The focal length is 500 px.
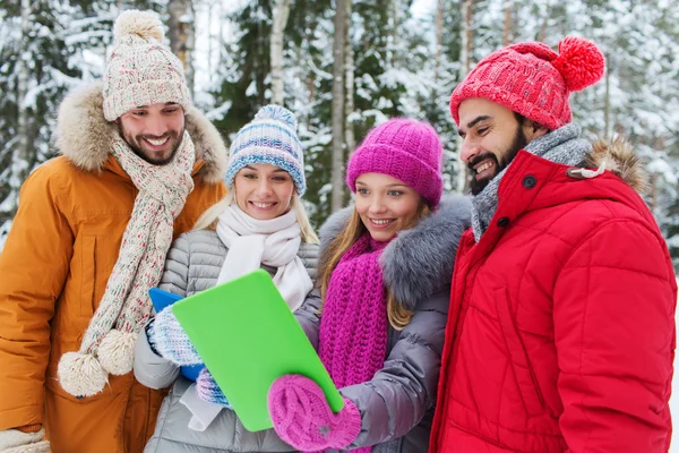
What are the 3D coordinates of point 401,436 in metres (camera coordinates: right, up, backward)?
(0.24, -0.83, -1.97)

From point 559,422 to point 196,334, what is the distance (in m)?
1.09

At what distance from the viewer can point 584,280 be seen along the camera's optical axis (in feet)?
4.47

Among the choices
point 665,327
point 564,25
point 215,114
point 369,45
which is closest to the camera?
point 665,327

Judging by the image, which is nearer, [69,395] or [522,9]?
[69,395]

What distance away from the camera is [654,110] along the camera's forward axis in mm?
17969

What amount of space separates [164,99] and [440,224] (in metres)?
1.53

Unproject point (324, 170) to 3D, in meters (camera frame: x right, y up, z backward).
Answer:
(-0.33, 1.22, -10.90)

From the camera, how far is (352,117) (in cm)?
1061

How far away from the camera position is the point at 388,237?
2.34 metres

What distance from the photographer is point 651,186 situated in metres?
1.76

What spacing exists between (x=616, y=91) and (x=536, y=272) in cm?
1875

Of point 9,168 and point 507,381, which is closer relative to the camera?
point 507,381

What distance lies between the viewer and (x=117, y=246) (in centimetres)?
249

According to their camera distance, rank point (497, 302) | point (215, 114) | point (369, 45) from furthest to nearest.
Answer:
point (369, 45) → point (215, 114) → point (497, 302)

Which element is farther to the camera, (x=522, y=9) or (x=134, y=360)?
(x=522, y=9)

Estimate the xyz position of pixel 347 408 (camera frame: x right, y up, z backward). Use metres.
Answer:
(0.03, -0.60, -1.66)

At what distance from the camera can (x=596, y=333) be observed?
1324 mm

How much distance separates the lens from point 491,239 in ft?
5.53

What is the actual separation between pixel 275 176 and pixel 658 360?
186 centimetres

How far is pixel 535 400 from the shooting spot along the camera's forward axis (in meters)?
1.51

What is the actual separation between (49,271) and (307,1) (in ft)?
29.5

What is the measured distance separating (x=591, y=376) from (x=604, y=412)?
0.31 ft
